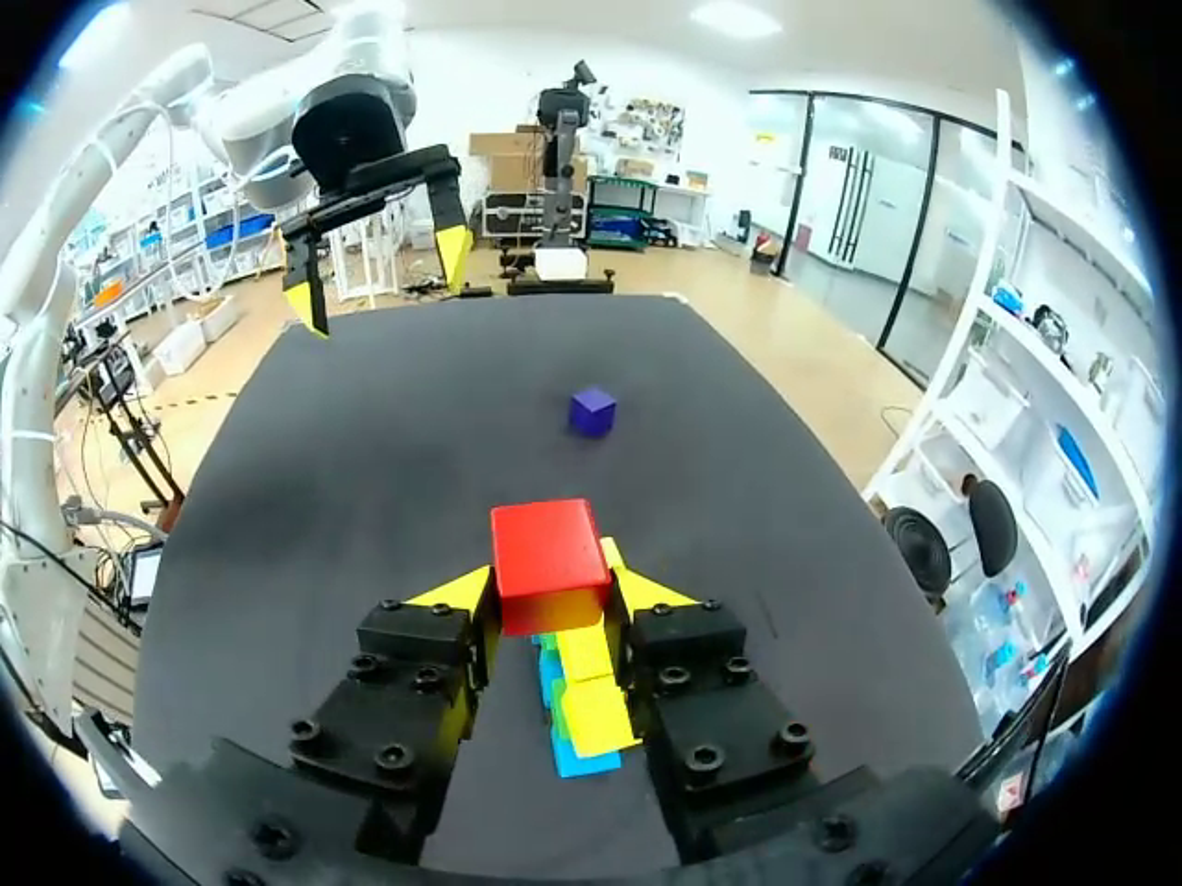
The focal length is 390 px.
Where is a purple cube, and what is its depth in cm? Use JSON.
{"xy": [593, 407], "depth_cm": 34.4}
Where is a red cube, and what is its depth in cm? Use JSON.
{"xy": [547, 554], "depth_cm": 9.9}
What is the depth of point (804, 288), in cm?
348.5
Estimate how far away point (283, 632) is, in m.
0.18
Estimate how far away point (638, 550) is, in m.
0.27
